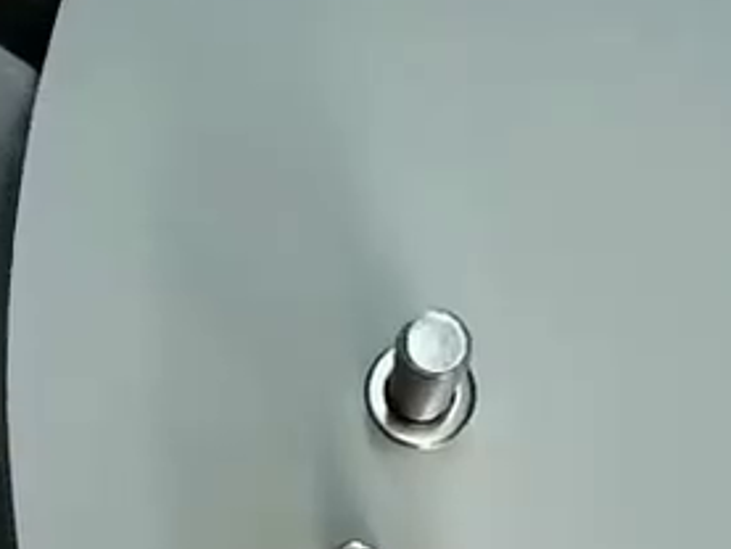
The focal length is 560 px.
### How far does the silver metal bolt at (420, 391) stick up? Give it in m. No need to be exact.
0.07

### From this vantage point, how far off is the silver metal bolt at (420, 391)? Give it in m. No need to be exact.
0.15

